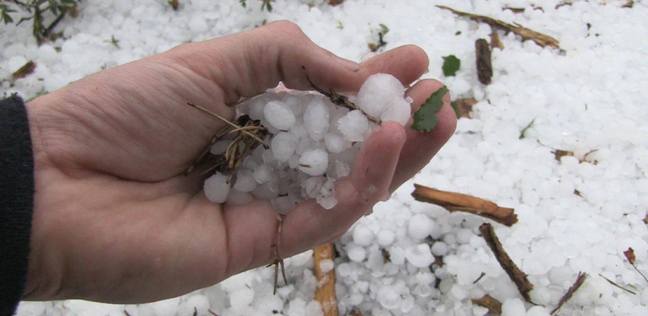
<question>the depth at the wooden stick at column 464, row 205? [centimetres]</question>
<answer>37.9 cm</answer>
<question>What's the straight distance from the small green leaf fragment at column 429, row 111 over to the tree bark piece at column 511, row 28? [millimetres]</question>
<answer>207 mm</answer>
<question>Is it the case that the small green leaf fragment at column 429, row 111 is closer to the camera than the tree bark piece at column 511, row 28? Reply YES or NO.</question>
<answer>YES</answer>
